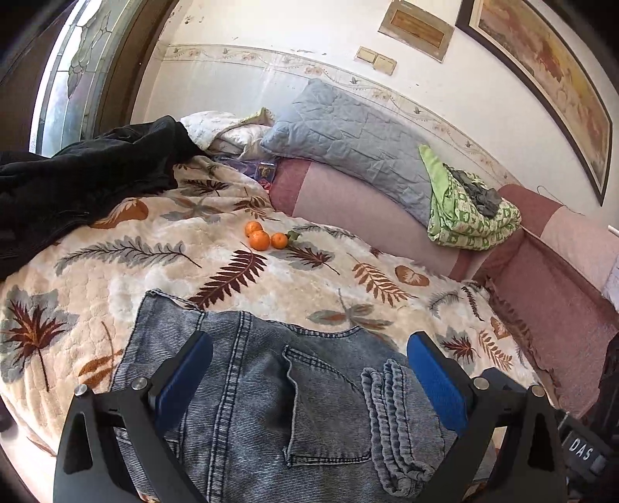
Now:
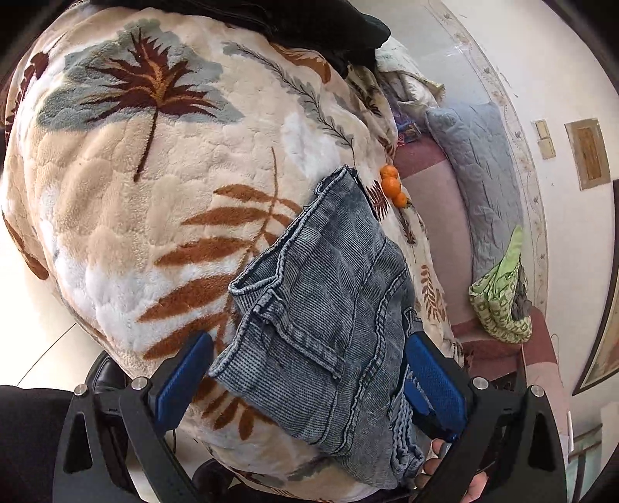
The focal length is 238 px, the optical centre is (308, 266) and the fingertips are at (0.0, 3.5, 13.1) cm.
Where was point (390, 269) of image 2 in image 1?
[224, 338]
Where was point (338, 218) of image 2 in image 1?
[146, 340]
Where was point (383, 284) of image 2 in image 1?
[224, 355]
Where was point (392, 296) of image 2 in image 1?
[243, 356]
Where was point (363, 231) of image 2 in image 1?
[168, 334]
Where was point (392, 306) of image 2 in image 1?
[253, 363]
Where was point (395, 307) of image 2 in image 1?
[258, 361]
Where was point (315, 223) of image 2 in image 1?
[129, 357]
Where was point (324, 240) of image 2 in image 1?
[136, 365]
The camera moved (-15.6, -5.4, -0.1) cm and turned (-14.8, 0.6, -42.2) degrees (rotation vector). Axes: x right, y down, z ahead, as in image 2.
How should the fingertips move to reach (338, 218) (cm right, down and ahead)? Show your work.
Match in image 1: (146, 340)
Lens distortion: too large to triangulate
Depth by eye ≈ 16.2 cm
Right of the camera = (x − centre x) × depth / focal length = (338 − 308) × 16.2 / 238 = 2.0 cm
Down from the camera = (y − centre y) × depth / focal length = (218 − 266) × 16.2 / 238 = -3.3 cm
Offset = (right, down, depth) − fingertips = (2.0, -3.3, 16.2) − (0.0, 3.5, 13.1) = (2.0, -6.8, 3.1) cm
Would the fingertips close on that exact spot? no
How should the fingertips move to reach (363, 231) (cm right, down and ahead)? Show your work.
Match in image 1: (168, 334)
Lens distortion: too large to triangulate
Depth by eye ≈ 17.3 cm
Right of the camera = (x − centre x) × depth / focal length = (363 − 308) × 17.3 / 238 = 4.0 cm
Down from the camera = (y − centre y) × depth / focal length = (231 − 266) × 17.3 / 238 = -2.5 cm
Offset = (right, down, depth) − fingertips = (4.0, -2.5, 17.3) − (0.0, 3.5, 13.1) = (4.0, -6.0, 4.2) cm
Would the fingertips close on that exact spot? no
